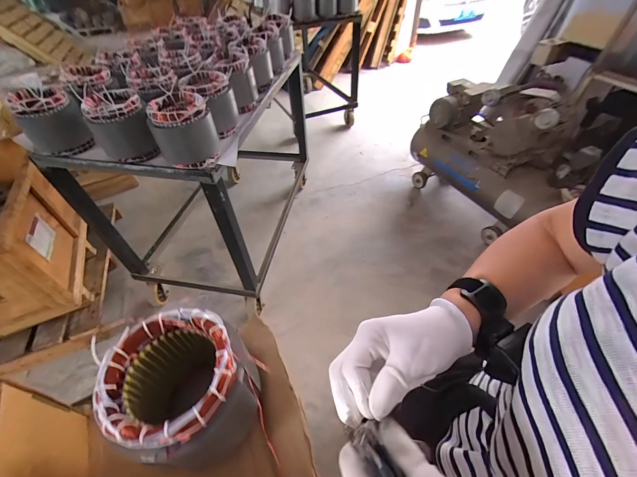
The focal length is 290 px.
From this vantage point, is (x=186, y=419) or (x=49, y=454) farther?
(x=49, y=454)

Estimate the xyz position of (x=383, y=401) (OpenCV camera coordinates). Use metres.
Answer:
(0.049, 0.124, 0.219)

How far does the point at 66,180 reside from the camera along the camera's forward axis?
3.203ft

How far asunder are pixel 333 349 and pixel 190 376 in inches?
42.83

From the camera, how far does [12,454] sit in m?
0.287

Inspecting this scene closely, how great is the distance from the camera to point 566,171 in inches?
53.46

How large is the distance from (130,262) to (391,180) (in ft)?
6.078

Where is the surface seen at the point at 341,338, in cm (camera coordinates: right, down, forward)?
(11.5, 50.8, 145.6)

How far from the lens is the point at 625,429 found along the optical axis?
15.8 centimetres

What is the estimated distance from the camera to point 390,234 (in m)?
1.888

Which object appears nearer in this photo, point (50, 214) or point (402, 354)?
point (402, 354)

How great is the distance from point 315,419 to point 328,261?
0.829 meters

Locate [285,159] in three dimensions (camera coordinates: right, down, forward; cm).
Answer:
(-23.9, -57.6, 211.7)

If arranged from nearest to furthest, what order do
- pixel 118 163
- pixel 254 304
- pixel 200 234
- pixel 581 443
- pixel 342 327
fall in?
pixel 581 443
pixel 118 163
pixel 254 304
pixel 342 327
pixel 200 234

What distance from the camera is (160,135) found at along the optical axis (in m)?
0.742

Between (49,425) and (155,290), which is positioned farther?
(155,290)

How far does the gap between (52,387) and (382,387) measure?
1722 millimetres

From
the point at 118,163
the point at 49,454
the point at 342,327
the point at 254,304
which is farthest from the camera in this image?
the point at 342,327

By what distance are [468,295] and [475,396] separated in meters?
0.175

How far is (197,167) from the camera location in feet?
2.650

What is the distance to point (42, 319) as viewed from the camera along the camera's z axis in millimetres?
1280

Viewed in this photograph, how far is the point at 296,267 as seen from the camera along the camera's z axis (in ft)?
5.567

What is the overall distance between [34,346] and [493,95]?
2571 mm
